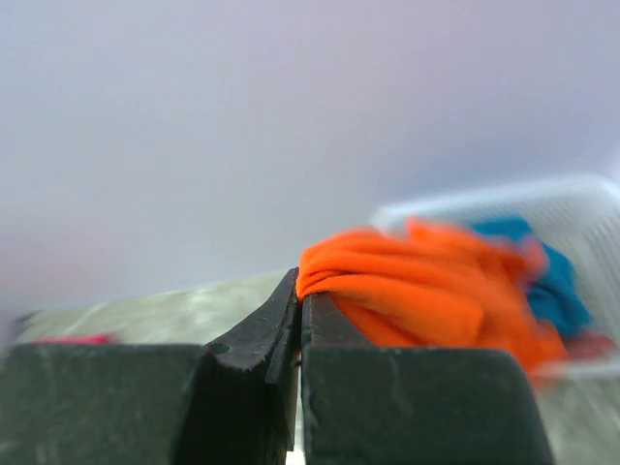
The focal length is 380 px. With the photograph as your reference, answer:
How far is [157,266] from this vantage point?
0.720 meters

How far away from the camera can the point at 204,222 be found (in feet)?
2.018

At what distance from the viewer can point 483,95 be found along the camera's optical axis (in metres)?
0.437

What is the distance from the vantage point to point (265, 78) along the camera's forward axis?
1.358ft

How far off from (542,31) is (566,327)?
1.077 feet

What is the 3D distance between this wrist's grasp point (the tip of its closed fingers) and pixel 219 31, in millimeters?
322

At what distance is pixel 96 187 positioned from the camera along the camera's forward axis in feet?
1.790

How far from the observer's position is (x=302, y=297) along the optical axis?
0.111 meters

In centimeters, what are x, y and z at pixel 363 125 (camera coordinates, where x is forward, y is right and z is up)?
(46.8, 5.7, 12.9)

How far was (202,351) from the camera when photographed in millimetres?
35

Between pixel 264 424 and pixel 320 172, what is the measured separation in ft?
1.588

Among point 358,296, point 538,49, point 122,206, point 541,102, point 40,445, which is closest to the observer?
point 40,445

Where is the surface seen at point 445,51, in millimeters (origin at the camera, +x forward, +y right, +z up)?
(394, 133, 186)

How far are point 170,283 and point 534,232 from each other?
673 mm

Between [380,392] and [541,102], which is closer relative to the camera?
[380,392]

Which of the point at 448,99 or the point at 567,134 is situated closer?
the point at 448,99

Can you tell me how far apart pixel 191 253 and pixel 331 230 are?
0.847 ft

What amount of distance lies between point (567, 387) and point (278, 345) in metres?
0.581

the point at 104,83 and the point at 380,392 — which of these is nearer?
the point at 380,392

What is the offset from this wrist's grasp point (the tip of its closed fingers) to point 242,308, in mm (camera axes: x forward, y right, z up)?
(564, -135, -127)

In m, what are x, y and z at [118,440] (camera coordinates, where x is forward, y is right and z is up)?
(0.029, -0.015, -0.016)

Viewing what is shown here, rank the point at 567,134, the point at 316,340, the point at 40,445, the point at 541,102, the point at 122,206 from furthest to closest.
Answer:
the point at 122,206 → the point at 567,134 → the point at 541,102 → the point at 316,340 → the point at 40,445

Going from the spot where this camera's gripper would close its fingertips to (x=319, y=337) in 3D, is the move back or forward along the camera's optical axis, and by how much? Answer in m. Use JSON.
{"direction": "back", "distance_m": 0.069}

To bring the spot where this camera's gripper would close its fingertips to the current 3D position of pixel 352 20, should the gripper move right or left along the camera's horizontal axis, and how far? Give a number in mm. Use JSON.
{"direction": "right", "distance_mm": 39}

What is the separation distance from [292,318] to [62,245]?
71.8 cm

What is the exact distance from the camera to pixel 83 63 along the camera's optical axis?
0.395 metres

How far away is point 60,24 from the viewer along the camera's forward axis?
1.194 ft
